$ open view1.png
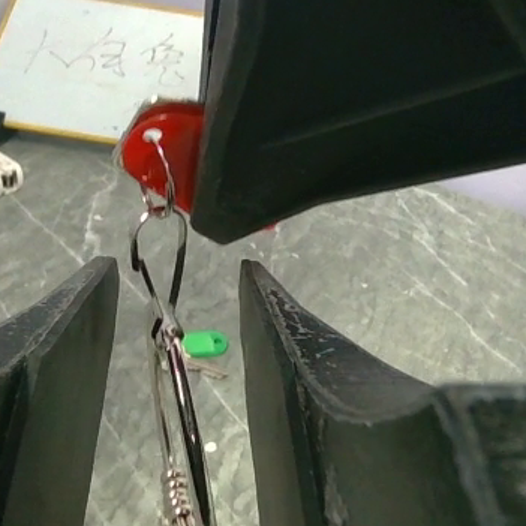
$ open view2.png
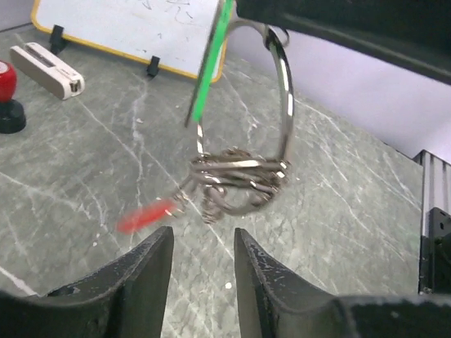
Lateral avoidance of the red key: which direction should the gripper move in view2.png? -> right
